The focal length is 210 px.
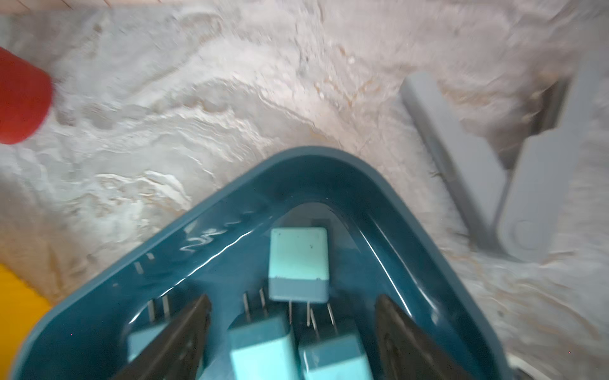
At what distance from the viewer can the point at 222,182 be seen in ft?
0.637

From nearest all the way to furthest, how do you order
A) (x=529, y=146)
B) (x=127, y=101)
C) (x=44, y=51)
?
1. (x=529, y=146)
2. (x=127, y=101)
3. (x=44, y=51)

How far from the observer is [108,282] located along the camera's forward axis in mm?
120

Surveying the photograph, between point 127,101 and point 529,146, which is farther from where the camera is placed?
point 127,101

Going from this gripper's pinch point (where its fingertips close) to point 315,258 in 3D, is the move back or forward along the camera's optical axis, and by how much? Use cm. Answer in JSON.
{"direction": "forward", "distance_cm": 4.8}

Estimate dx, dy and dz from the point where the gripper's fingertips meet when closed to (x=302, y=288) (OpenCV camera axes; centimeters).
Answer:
(0.4, 1.1, 4.6)

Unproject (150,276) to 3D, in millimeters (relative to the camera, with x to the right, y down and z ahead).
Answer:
(-103, 58, 151)

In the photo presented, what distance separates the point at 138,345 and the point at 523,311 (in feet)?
0.861

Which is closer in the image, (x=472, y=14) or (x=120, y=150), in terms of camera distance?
(x=472, y=14)

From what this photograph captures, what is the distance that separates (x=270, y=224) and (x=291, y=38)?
0.170m

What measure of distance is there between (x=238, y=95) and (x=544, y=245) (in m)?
0.245

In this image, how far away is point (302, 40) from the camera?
8.17 inches

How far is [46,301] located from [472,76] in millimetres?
414

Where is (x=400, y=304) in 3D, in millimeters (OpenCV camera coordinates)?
(74, 77, 151)

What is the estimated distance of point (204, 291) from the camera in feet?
0.575

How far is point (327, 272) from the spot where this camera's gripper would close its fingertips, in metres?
0.051

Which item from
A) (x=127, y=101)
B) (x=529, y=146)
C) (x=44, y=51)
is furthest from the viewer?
(x=44, y=51)

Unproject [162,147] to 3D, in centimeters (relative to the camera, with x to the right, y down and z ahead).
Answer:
(-13.2, -3.8, 21.1)

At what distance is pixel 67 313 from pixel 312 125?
0.659 ft

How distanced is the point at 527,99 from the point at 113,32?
0.416 meters

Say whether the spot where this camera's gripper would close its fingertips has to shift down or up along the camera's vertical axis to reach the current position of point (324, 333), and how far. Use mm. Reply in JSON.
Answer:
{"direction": "down", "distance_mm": 40}

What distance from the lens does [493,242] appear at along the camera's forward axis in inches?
5.18

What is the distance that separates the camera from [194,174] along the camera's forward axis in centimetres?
20.0

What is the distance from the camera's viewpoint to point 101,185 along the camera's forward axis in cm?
21.4

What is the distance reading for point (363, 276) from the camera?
0.523ft

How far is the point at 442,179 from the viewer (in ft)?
0.541
